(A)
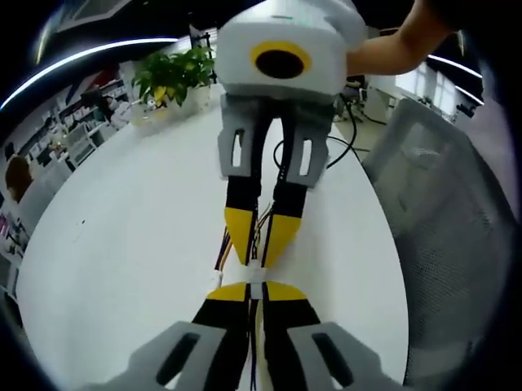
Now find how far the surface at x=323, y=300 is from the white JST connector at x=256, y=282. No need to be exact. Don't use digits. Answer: Eight centimetres
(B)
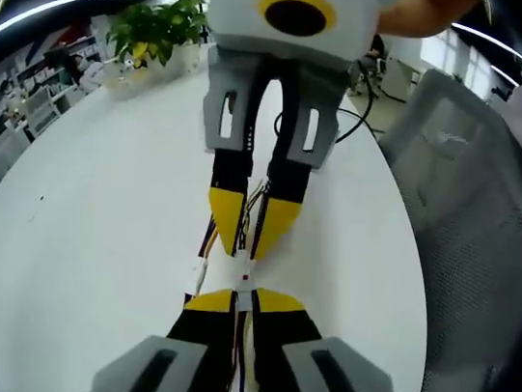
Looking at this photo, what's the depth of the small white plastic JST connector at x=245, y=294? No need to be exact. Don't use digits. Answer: Twelve centimetres
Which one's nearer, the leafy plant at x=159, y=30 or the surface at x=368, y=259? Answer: The surface at x=368, y=259
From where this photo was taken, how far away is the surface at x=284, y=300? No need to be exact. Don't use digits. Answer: Nine centimetres
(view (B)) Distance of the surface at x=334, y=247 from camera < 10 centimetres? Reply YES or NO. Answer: NO
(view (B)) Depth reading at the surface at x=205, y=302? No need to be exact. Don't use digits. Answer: Nine centimetres
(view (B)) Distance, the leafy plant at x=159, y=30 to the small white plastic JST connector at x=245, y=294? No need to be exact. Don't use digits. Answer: Seventy centimetres
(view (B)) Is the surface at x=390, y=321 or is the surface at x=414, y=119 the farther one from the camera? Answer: The surface at x=414, y=119
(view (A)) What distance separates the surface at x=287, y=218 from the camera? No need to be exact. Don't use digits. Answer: Twelve centimetres
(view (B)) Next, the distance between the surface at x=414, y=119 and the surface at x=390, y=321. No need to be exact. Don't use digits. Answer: Twenty-nine centimetres
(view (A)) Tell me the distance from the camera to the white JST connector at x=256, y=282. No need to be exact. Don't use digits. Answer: Twelve centimetres
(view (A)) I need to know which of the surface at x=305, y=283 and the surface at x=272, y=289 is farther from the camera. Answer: The surface at x=305, y=283
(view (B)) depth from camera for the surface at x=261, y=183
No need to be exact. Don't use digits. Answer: Twenty-three centimetres
